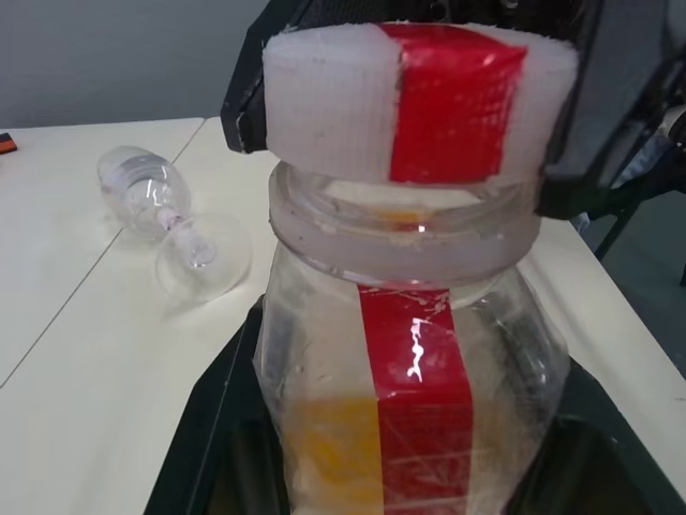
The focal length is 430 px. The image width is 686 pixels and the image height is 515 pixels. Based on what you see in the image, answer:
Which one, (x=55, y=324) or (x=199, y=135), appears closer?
(x=55, y=324)

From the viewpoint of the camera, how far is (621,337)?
262 millimetres

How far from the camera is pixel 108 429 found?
231mm

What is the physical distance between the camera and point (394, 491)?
0.06 metres

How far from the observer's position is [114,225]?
39.7 centimetres

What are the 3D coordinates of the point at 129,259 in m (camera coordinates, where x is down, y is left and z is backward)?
(0.001, 0.181, -0.353)

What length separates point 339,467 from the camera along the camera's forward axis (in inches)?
2.39

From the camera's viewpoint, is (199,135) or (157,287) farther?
(199,135)

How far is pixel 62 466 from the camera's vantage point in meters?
0.22

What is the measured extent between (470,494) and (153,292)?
30.3 centimetres

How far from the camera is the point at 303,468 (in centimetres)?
6.3

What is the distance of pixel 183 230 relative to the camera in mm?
339

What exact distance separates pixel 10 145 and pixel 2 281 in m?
0.34

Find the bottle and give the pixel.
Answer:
(413,353)

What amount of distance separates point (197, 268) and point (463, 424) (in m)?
0.30

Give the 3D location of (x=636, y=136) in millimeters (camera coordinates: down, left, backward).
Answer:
(-19, -46, -65)

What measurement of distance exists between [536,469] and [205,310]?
10.56 inches

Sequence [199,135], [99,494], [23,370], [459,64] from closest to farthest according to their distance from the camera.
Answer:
1. [459,64]
2. [99,494]
3. [23,370]
4. [199,135]
